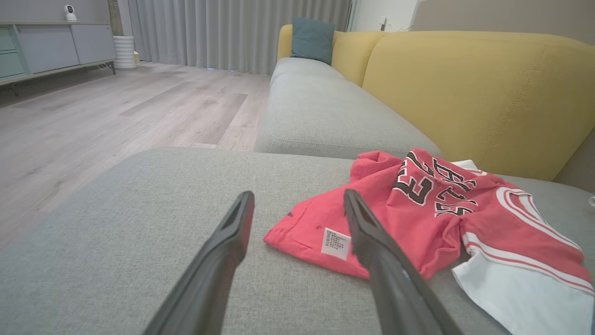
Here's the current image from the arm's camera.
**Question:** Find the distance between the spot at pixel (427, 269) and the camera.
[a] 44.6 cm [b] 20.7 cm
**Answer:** [b] 20.7 cm

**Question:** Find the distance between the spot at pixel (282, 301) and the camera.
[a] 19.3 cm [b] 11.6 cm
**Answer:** [a] 19.3 cm

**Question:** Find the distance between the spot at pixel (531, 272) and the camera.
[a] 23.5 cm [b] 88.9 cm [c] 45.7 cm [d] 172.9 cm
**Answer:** [a] 23.5 cm

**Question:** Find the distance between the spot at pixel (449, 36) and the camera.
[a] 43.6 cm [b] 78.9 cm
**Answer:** [b] 78.9 cm

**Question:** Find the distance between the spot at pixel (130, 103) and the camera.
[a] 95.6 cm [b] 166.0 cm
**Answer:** [b] 166.0 cm

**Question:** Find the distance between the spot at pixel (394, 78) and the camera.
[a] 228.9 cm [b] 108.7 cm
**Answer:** [b] 108.7 cm

